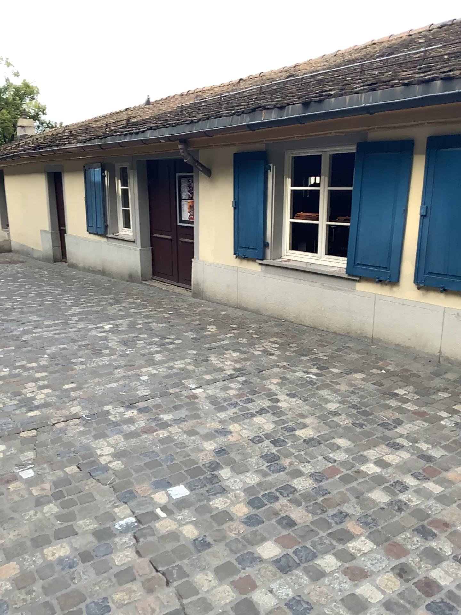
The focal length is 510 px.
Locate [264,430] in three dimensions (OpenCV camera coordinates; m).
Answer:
(0.23, 0.84, 3.33)

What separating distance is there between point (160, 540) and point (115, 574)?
0.26 meters

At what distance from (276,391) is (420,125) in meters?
2.40

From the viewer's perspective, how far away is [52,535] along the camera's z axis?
91.3 inches

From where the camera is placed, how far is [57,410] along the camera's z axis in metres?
3.61

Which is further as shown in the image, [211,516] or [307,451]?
[307,451]

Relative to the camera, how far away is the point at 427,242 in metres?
4.36

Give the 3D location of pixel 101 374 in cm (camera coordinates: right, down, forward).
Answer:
(-110, 63, 434)

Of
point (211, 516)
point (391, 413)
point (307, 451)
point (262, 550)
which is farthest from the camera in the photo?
point (391, 413)

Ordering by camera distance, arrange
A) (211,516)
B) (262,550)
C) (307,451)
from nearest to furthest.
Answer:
(262,550), (211,516), (307,451)

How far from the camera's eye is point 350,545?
227cm

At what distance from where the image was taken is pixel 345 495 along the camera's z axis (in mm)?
2641

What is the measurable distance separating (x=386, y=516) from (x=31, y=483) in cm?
184

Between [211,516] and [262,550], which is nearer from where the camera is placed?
[262,550]

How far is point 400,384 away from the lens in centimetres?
407

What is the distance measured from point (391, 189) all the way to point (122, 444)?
3.16m

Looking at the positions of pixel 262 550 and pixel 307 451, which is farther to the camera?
pixel 307 451

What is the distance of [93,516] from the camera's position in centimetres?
245

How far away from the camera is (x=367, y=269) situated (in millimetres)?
4859

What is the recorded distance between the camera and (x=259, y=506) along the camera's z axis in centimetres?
254

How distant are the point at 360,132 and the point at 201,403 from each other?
9.65ft

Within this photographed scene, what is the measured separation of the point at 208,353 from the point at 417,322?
195 centimetres

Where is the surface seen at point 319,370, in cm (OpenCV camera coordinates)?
(78, 60, 442)
